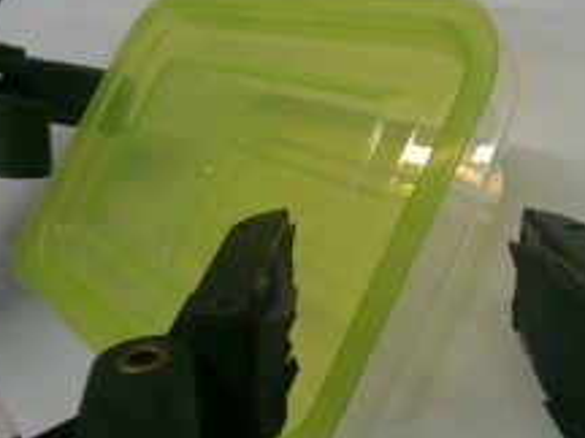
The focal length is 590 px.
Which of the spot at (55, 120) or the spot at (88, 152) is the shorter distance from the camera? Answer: the spot at (88, 152)
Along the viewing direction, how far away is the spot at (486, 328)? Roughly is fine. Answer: approximately 15 centimetres
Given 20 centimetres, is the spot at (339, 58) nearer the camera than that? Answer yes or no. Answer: yes
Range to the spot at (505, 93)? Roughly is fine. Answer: approximately 16 centimetres
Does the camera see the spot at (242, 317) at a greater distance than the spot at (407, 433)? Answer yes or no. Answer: no
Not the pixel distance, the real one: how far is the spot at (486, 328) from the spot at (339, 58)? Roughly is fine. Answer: approximately 8 centimetres
